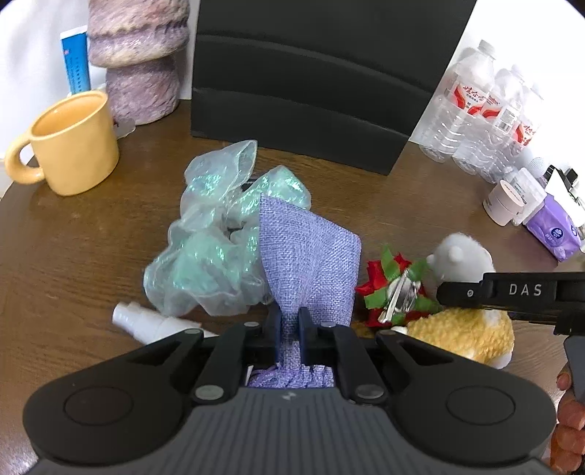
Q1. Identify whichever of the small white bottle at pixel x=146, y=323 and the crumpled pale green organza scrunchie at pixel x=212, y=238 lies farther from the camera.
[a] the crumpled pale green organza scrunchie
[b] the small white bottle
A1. a

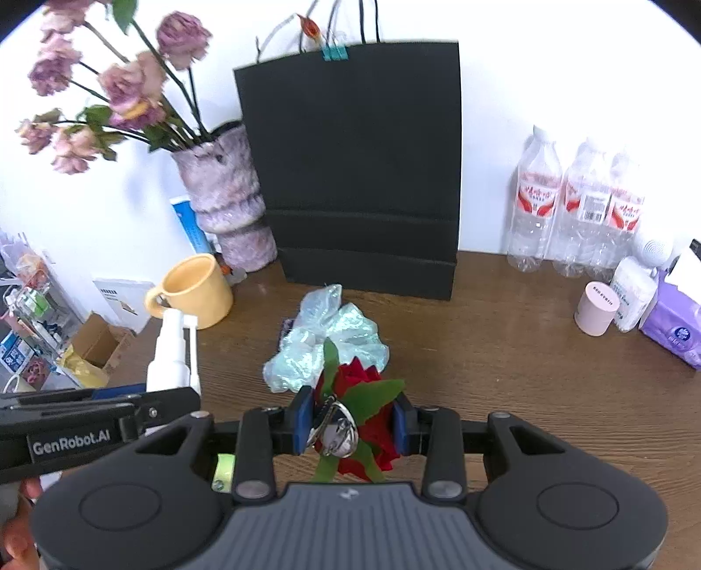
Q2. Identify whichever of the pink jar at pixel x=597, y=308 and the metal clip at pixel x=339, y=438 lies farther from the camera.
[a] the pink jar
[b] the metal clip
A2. a

